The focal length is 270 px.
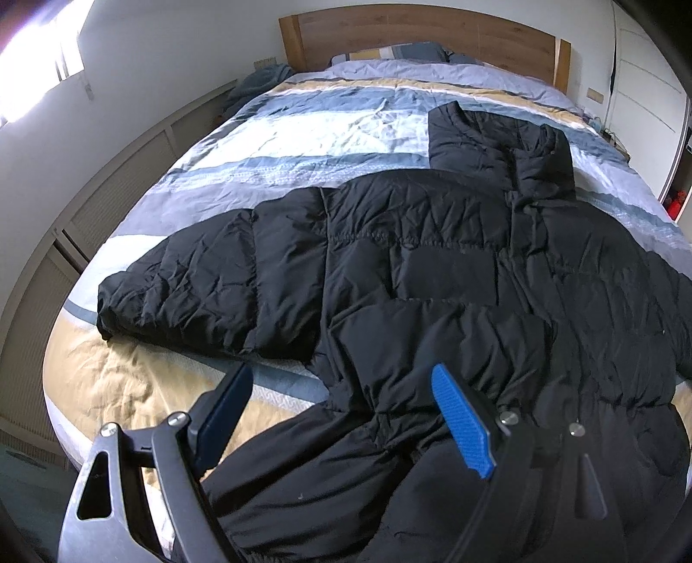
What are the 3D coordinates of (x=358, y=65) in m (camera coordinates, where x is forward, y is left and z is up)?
(1.018, -0.085, 1.177)

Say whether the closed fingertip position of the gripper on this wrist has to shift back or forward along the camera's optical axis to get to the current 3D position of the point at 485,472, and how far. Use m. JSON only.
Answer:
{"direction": "back", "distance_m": 0.078}

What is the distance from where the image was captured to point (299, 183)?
434 mm

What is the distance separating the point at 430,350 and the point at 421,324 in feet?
0.078

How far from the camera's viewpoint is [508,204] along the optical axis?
0.290 m

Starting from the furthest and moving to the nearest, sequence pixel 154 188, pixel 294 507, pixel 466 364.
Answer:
pixel 154 188 > pixel 466 364 > pixel 294 507

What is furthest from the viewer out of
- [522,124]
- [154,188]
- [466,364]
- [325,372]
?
[154,188]

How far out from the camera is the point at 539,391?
16.1 centimetres

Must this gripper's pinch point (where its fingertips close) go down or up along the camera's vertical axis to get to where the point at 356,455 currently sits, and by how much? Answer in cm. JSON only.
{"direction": "down", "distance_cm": 7.7}

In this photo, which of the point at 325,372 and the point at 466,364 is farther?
the point at 325,372

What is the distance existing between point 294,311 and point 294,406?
0.289 feet

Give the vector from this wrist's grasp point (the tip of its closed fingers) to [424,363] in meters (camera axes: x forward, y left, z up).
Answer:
(0.052, -0.059, -0.018)

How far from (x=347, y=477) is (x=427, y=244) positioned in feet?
0.784

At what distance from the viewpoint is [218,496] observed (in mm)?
143

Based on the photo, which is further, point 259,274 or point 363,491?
point 259,274

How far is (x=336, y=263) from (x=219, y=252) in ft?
0.464

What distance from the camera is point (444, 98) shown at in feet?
2.387

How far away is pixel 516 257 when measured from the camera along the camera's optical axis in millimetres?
265

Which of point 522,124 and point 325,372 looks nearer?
point 325,372

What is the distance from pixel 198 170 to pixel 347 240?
52.7cm

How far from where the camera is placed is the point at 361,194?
0.316m

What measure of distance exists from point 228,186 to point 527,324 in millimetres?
531

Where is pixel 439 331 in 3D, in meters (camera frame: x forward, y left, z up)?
(0.197, -0.076, -0.032)

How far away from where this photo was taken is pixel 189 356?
0.259 metres

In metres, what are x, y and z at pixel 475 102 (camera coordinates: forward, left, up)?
(0.710, -0.493, 0.694)

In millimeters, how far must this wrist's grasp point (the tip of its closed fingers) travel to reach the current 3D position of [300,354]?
120

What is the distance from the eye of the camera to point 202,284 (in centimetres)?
26.2
